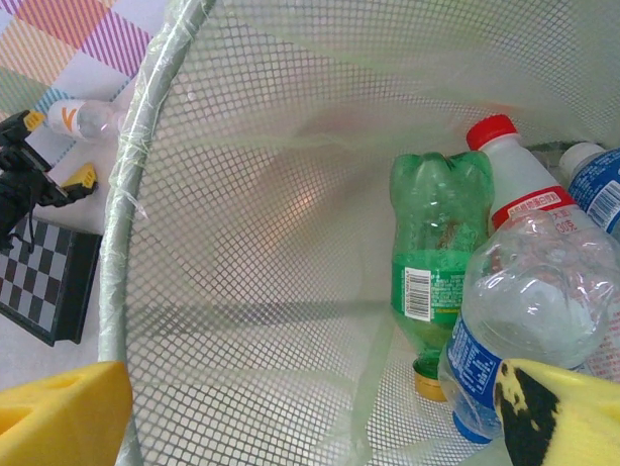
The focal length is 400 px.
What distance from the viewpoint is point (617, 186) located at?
227 mm

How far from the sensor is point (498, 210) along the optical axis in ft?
0.80

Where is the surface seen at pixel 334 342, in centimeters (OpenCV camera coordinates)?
(1.4, 6.1, 22.4)

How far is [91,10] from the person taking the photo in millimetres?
561

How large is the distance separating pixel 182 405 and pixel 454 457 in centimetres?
15.7

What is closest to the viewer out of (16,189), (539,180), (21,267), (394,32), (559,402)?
(559,402)

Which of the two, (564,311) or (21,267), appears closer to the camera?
(564,311)

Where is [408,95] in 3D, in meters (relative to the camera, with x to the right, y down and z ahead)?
(0.052, -0.072, 0.208)

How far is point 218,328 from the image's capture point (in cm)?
16.2

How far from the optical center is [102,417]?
8.1 centimetres

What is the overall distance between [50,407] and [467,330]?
167mm

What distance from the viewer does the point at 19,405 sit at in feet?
0.23

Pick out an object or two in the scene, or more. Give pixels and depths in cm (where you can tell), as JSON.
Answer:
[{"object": "bin", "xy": [290, 241], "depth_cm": 20.6}, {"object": "clear bottle", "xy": [542, 301]}]

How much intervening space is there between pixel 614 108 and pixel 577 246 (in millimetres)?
140

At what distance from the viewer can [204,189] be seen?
0.510 ft

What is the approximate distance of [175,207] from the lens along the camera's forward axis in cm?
14.7

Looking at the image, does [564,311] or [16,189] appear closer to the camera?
[564,311]

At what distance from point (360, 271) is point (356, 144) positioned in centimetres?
8.6
